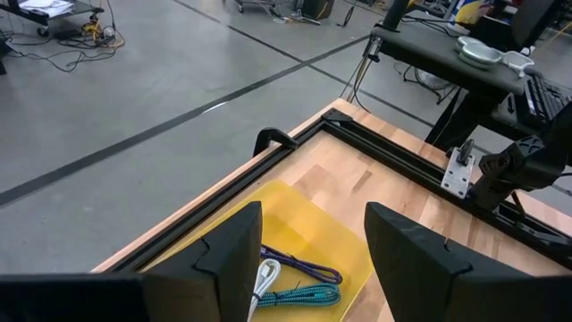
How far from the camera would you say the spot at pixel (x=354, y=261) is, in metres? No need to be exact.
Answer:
The depth is 0.44 m.
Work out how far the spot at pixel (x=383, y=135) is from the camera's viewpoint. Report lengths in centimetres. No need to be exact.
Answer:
Somewhere near 73 cm.
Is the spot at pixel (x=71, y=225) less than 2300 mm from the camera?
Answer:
Yes.
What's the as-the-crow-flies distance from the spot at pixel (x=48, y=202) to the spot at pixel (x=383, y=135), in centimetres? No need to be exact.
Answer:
Best guess: 149 cm.
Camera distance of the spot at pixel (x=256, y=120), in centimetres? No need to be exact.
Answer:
213 cm or so.
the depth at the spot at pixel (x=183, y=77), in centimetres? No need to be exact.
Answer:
Roughly 238 cm from the viewpoint.
